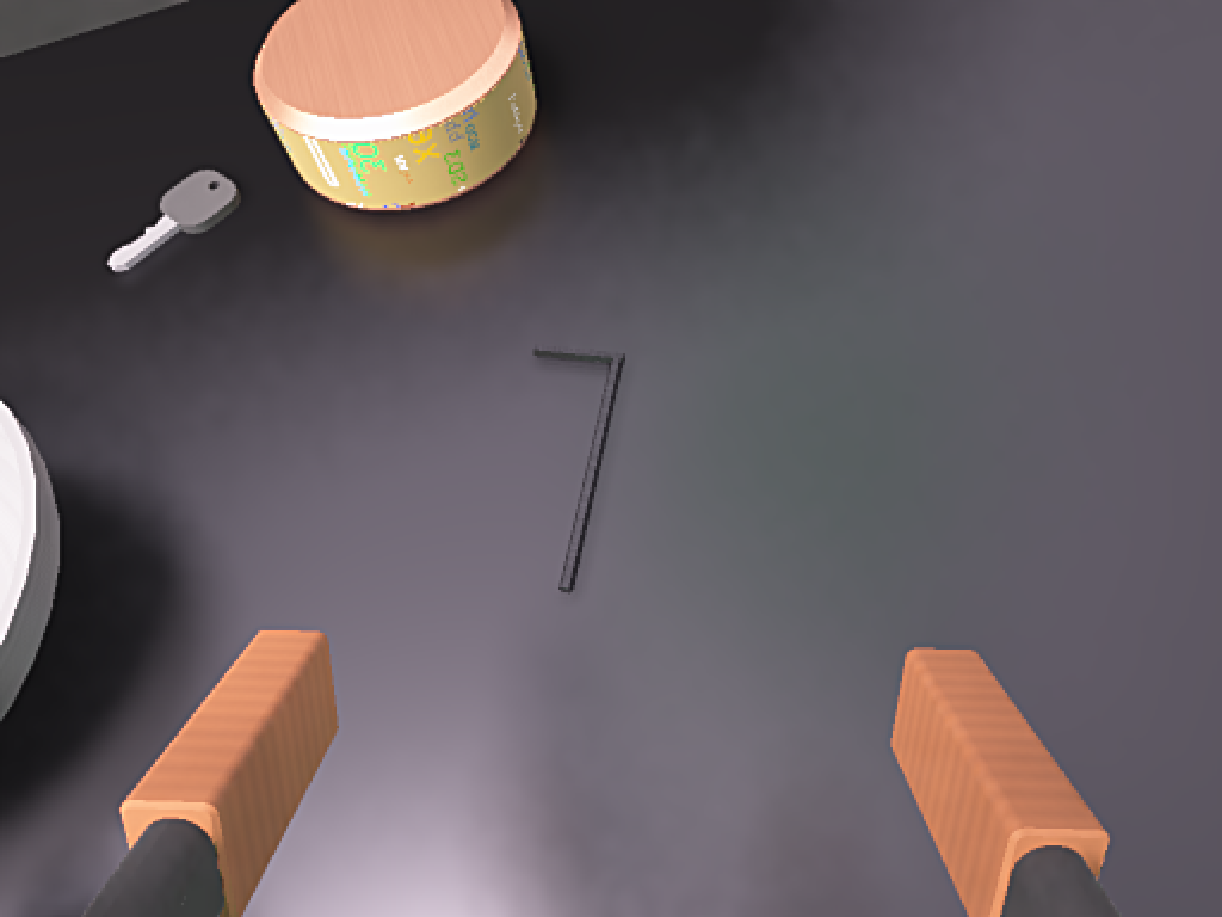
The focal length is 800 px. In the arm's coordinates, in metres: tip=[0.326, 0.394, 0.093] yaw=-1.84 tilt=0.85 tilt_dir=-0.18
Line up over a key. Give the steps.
Key: pixel (184, 213)
Where the gripper would land if lowered vertically: (645, 765)
Offset right in the image ≈ -0.154 m
Offset up in the image ≈ 0.169 m
Image right, in the arm's axes = (cos(yaw), sin(yaw)) = (cos(-1.84), sin(-1.84)) = (-0.266, -0.964)
Image up, in the arm's axes = (-sin(yaw), cos(yaw)) = (0.964, -0.266)
Move = offset right × image right + offset up × image up = -0.154 × (-0.266, -0.964) + 0.169 × (0.964, -0.266) = (0.204, 0.104) m
New position = tip + move = (0.326, 0.394) + (0.204, 0.104) = (0.530, 0.498) m
Distance to move = √(0.204² + 0.104²) = 0.229 m
Lined up before moving (within 0.02 m)? 0.229 ≥ 0.02, so no
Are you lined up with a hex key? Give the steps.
Hex key: pixel (595, 450)
Where the gripper would land if lowered vertically: (645, 765)
Offset right in the image ≈ -0.014 m
Offset up in the image ≈ 0.076 m
Image right, in the arm's axes = (cos(yaw), sin(yaw)) = (cos(-1.84), sin(-1.84)) = (-0.266, -0.964)
Image up, in the arm's axes = (-sin(yaw), cos(yaw)) = (0.964, -0.266)
Move = offset right × image right + offset up × image up = -0.014 × (-0.266, -0.964) + 0.076 × (0.964, -0.266) = (0.077, -0.007) m
New position = tip + move = (0.326, 0.394) + (0.077, -0.007) = (0.403, 0.387) m
Distance to move = √(0.077² + (-0.007)²) = 0.077 m
Lined up (within 0.02 m)? 0.077 ≥ 0.02, so no
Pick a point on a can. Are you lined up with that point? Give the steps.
Can: pixel (397, 96)
Where the gripper would land if lowered vertically: (645, 765)
Offset right in the image ≈ -0.072 m
Offset up in the image ≈ 0.177 m
Image right, in the arm's axes = (cos(yaw), sin(yaw)) = (cos(-1.84), sin(-1.84)) = (-0.266, -0.964)
Image up, in the arm's axes = (-sin(yaw), cos(yaw)) = (0.964, -0.266)
Move = offset right × image right + offset up × image up = -0.072 × (-0.266, -0.964) + 0.177 × (0.964, -0.266) = (0.190, 0.022) m
New position = tip + move = (0.326, 0.394) + (0.190, 0.022) = (0.516, 0.416) m
Distance to move = √(0.190² + 0.022²) = 0.191 m
Lined up (within 0.02 m)? 0.191 ≥ 0.02, so no
